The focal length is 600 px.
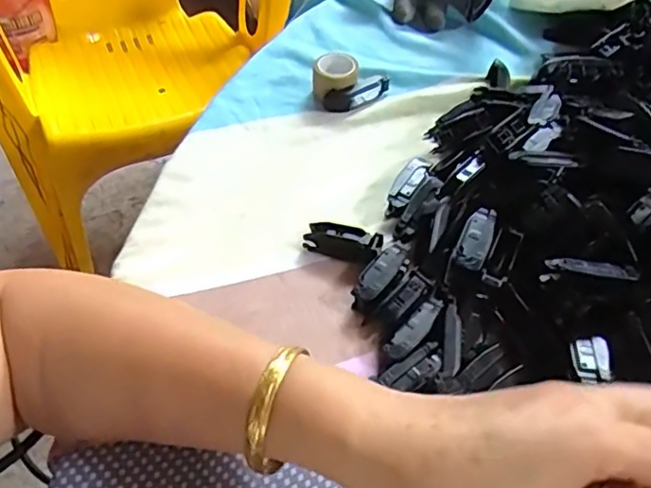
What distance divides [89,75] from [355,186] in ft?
3.63

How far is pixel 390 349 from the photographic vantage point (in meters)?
0.33

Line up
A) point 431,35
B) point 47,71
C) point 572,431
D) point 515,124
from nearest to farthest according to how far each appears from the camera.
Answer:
point 572,431 → point 515,124 → point 431,35 → point 47,71

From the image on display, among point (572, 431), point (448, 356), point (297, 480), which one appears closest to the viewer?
point (572, 431)

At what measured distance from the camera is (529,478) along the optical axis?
0.651 feet

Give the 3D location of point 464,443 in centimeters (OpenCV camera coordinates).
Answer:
(4.7, 6.8, 20.5)

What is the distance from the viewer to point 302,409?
0.23 meters

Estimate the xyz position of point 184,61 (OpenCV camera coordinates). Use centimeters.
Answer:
(-30.7, -39.7, 130.4)

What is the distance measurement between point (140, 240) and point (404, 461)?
244 millimetres

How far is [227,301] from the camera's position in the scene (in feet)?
1.18

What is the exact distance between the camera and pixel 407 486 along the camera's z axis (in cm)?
20.5

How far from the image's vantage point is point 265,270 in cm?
37.4

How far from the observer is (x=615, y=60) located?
0.46 m

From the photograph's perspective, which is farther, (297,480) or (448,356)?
(448,356)

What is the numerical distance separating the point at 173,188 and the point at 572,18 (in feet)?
1.21

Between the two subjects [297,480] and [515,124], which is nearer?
[297,480]

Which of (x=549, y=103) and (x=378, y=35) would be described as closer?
(x=549, y=103)

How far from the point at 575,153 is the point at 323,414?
24.8 cm

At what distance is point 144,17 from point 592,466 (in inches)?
54.08

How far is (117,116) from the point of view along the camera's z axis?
1.40 m

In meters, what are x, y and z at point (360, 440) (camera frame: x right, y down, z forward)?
(0.012, 0.071, 0.217)

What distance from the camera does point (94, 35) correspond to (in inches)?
49.57

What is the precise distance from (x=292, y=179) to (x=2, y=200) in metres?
1.28
